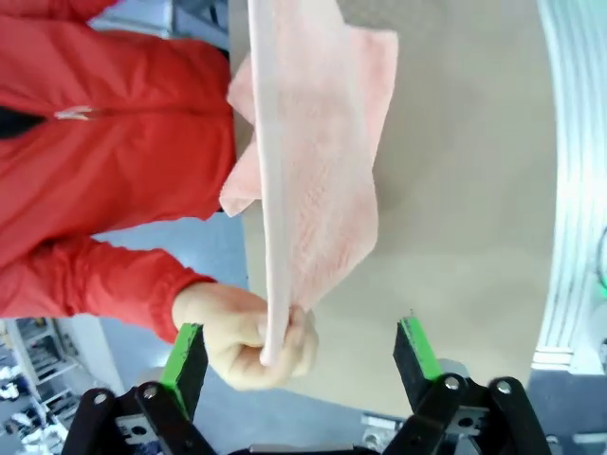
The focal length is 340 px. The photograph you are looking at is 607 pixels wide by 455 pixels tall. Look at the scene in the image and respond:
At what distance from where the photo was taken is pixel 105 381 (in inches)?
131.78

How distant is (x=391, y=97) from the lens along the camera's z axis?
0.52 m

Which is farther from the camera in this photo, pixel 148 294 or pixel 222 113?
pixel 222 113

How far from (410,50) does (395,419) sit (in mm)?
1800

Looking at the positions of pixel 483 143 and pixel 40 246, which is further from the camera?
pixel 483 143

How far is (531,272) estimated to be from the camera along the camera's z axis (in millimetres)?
473

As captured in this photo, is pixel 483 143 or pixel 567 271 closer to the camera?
pixel 483 143

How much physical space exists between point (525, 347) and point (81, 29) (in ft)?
2.95

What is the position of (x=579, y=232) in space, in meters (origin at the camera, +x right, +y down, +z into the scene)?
(0.551, -0.001, 0.528)

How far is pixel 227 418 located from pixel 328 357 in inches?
85.59

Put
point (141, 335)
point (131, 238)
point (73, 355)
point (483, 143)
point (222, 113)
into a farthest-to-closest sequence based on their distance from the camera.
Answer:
1. point (73, 355)
2. point (141, 335)
3. point (131, 238)
4. point (222, 113)
5. point (483, 143)

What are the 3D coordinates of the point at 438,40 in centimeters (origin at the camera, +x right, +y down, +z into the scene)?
(21.7, -30.8, 46.1)

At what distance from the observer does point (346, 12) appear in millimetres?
516

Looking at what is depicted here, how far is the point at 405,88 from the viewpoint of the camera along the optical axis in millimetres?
508

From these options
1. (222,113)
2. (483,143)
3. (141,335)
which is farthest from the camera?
(141,335)

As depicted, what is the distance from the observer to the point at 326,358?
701 millimetres

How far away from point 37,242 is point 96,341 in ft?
11.68

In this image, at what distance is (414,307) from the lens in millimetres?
585

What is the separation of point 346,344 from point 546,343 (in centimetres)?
45.8

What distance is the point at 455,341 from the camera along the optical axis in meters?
0.56

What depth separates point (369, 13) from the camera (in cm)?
50.0

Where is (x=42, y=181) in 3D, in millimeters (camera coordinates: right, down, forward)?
(-356, -70, 372)

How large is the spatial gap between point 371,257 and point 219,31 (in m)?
1.59
